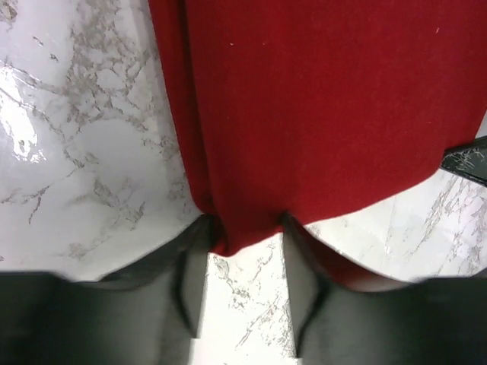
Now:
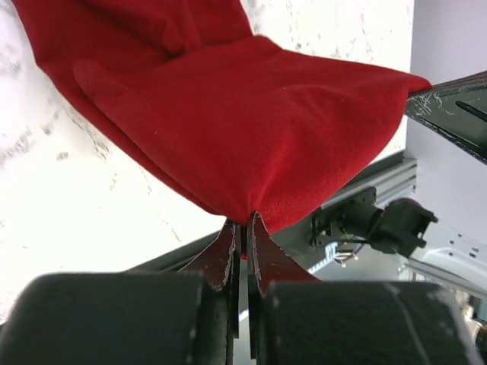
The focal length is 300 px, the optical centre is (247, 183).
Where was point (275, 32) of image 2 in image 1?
out of view
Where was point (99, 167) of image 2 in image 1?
[233, 320]
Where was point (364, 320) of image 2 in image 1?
on the gripper
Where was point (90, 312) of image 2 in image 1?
on the gripper
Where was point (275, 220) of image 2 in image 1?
moved
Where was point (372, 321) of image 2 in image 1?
on the gripper
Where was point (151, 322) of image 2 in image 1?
on the gripper
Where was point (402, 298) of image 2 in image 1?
on the gripper
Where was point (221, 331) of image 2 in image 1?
on the gripper
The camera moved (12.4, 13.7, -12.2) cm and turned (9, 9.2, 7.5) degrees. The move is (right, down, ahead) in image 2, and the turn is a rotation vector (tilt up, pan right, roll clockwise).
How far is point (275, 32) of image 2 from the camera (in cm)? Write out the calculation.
Same point in image 1: out of view, so can't triangulate
Estimated depth ≈ 40.1 cm
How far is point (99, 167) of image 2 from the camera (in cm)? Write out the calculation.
Same point in image 1: (233, 320)
Lens distortion: small
Corrected for the turn = (233, 320) rotated by (-9, -9.2, -7.5) degrees = (204, 389)
Parallax in y = 389 - 167 = 222 px
Pixels from centre = 389 - 183 = 206 px
Depth = (focal length · move down - pixels from centre · move ahead) / parallax = (300 · 13.7 - 206 · (-12.2)) / 222 = (4110 - (-2513.2)) / 222 = 6623.2 / 222 = 29.8 cm
